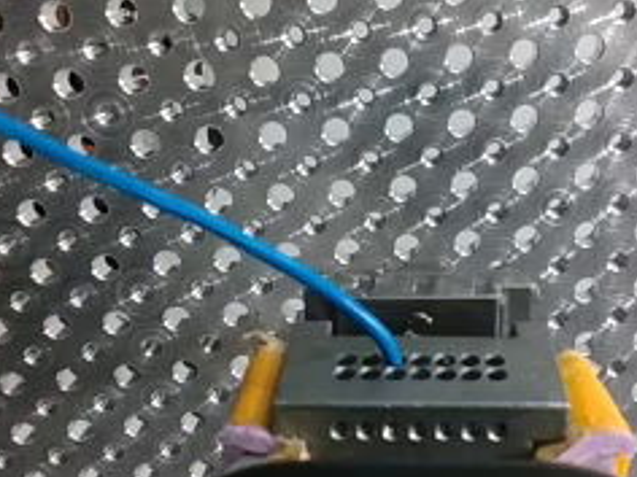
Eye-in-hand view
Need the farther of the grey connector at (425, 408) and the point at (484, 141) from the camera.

point at (484, 141)

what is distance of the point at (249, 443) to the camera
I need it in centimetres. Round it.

13

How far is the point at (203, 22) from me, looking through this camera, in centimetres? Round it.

25

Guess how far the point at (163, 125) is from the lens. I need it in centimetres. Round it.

26

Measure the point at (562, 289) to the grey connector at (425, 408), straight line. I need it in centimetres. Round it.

16

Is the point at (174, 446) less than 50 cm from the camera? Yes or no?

yes

